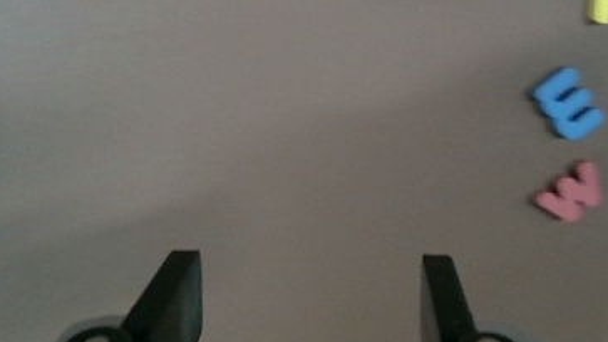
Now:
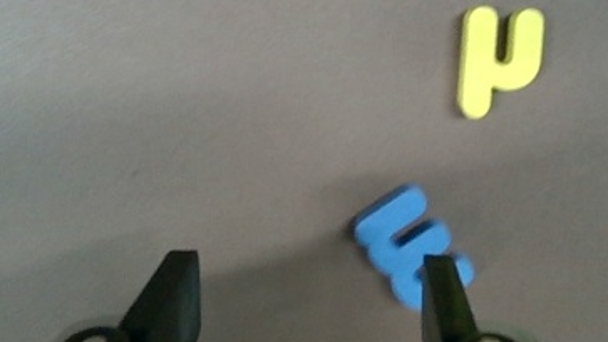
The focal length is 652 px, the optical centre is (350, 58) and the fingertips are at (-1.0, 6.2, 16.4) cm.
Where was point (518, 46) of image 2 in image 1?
out of view
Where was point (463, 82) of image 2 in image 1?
[594, 3]
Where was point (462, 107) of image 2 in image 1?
[593, 18]
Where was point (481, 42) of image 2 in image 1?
out of view
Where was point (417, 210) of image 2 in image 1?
[570, 80]
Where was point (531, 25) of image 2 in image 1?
out of view
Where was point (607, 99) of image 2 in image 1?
out of view
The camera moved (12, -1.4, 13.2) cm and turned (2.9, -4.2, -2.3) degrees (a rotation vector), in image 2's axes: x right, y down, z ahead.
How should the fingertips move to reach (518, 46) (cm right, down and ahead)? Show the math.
Same point in image 1: out of view, so can't triangulate
Depth ≈ 19.7 cm
Right of the camera = (x - centre x) * depth / focal length = (518 - 350) * 19.7 / 652 = 5.1 cm
Down from the camera = (y - centre y) * depth / focal length = (46 - 58) * 19.7 / 652 = -0.4 cm
Offset = (right, down, depth) - fingertips = (5.1, -0.4, 19.7) - (-1.0, 6.2, 16.4) = (6.1, -6.6, 3.3) cm
Between the fingers? no
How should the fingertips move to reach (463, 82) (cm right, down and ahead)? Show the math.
Same point in image 1: (594, 3)
Lens distortion: small
With the camera's turn undone = (594, 3) rotated by (-2.9, 4.2, 2.3) degrees = (651, 46)
Parallax in x = 651 - 463 = 188 px
Pixels from centre = 651 - 350 = 301 px
Depth = (focal length * move right - pixels from centre * move ahead) / parallax = (652 * 12 - 301 * 13.2) / 188 = (7824 - 3973.2) / 188 = 3850.8 / 188 = 20.5 cm
Right of the camera = (x - centre x) * depth / focal length = (463 - 350) * 20.5 / 652 = 3.6 cm
Down from the camera = (y - centre y) * depth / focal length = (82 - 58) * 20.5 / 652 = 0.8 cm
Offset = (right, down, depth) - fingertips = (3.6, 0.8, 20.5) - (-1.0, 6.2, 16.4) = (4.6, -5.4, 4.1) cm
Between the fingers? no
